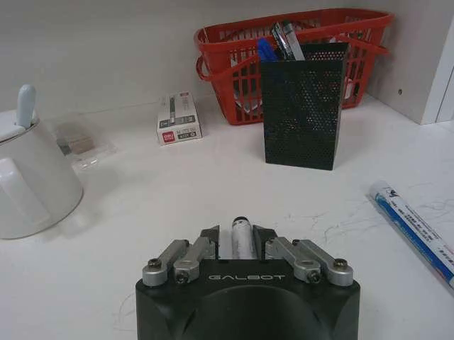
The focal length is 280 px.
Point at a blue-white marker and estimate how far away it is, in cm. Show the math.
Pixel: (418, 230)
Endpoints: (409, 241), (428, 224)
Span in the image = √((428 − 409)² + (241 − 224)²) = 25 px
Actual span ≈ 1.8 cm
Distance = focal length × actual span / span in the image = 280 × 1.8 / 25 = 20.2 cm
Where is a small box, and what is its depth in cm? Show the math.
Pixel: (178, 118)
Endpoints: (156, 121), (197, 114)
Span in the image = √((197 − 156)² + (121 − 114)²) = 42 px
Actual span ≈ 5.8 cm
Distance = focal length × actual span / span in the image = 280 × 5.8 / 42 = 38.7 cm
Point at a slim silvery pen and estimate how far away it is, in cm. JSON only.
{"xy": [240, 237], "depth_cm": 20.6}
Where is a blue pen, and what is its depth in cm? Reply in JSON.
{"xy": [267, 49], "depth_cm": 24.4}
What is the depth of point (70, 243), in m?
0.244
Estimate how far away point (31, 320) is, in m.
0.188
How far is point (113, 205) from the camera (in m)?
0.282
